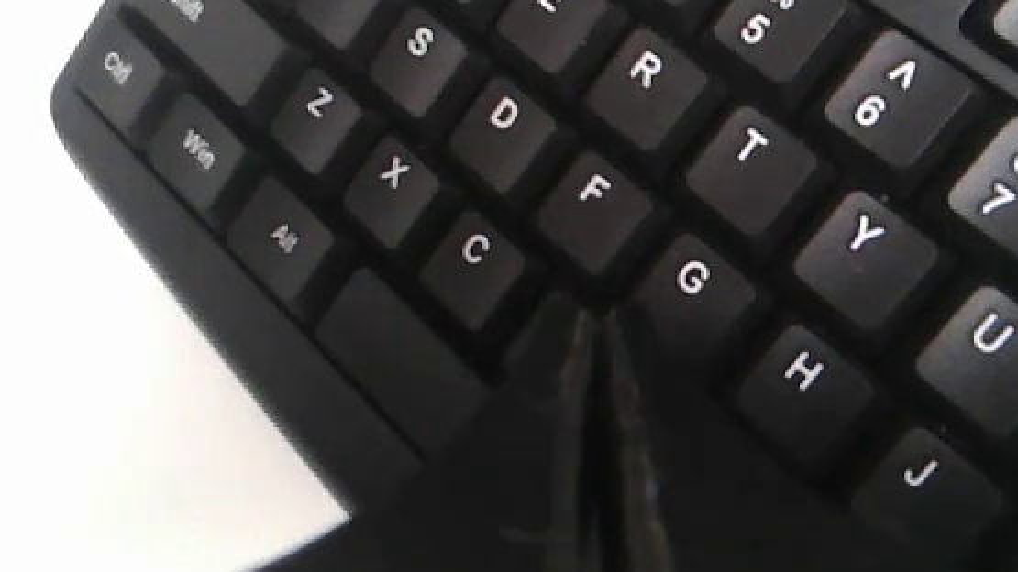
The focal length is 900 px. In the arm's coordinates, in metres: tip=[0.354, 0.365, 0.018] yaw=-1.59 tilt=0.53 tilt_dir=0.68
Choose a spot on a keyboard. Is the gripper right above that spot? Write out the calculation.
Keyboard: at (727, 46)
Where the gripper would land: (621, 401)
Error right in the picture ≈ 0.015 m
Error up in the picture ≈ 0.050 m
Picture right, in the arm's axes = (cos(yaw), sin(yaw)) = (cos(-1.59), sin(-1.59)) = (-0.019, -1.000)
Picture up, in the arm's axes = (-sin(yaw), cos(yaw)) = (1.000, -0.019)
Move = error right * picture right + error up * picture up = 0.015 * (-0.019, -1.000) + 0.050 * (1.000, -0.019) = (0.050, -0.016) m
Target = tip + move = (0.354, 0.365) + (0.050, -0.016) = (0.404, 0.349) m
Distance to move = sqrt(0.050^2 + (-0.016)^2) = 0.052 m
Lined up (within 0.02 m)? 0.052 >= 0.02, so no
